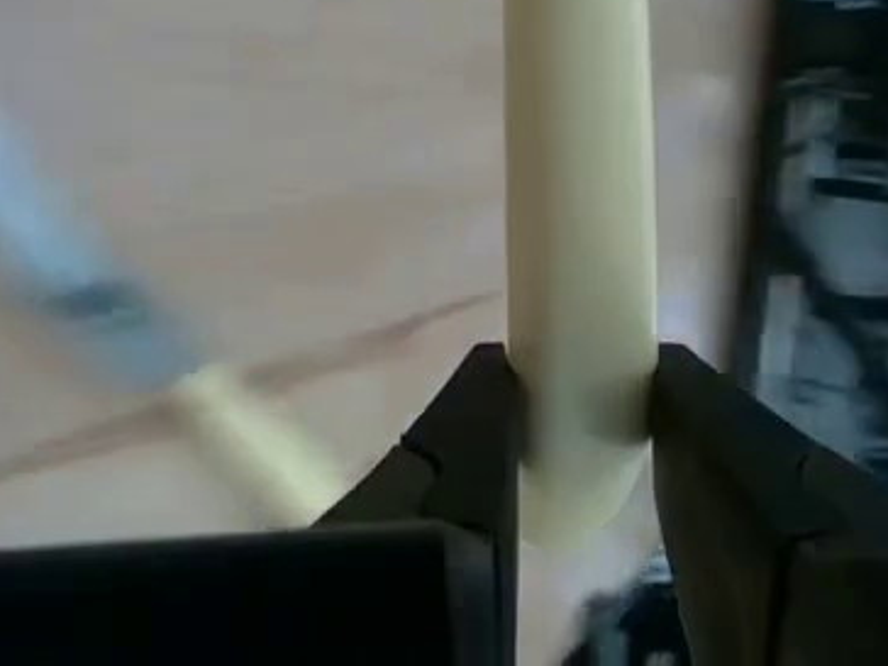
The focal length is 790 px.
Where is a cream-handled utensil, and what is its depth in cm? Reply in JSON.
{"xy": [579, 154], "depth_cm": 9.5}
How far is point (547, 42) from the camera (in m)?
0.096
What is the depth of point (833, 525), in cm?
6.0
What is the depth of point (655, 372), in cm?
9.9
